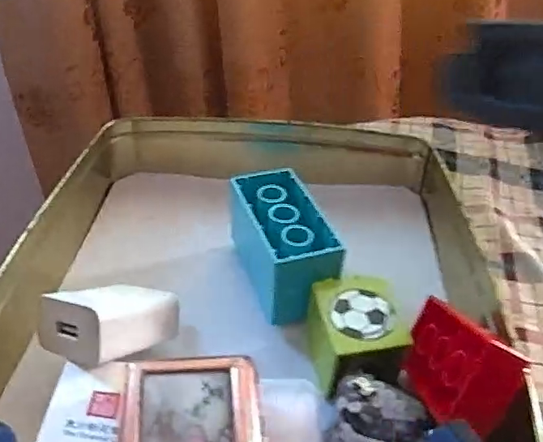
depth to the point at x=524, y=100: 0.08 m
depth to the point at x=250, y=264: 0.24 m
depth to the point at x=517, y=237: 0.29 m
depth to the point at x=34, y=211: 0.97 m
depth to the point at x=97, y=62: 0.63 m
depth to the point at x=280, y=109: 0.68 m
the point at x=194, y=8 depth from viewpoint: 0.59 m
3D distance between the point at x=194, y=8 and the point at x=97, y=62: 0.15 m
